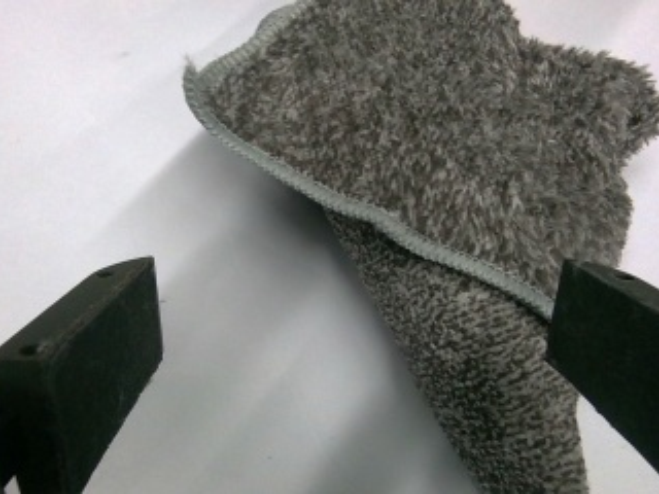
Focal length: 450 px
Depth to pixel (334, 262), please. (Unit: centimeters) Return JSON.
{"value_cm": 15.5}

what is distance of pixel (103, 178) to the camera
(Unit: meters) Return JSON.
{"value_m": 0.162}

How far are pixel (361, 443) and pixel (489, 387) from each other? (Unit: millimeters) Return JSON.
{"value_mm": 44}

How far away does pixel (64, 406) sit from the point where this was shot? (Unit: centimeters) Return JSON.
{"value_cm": 6.0}

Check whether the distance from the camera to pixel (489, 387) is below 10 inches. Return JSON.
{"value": true}

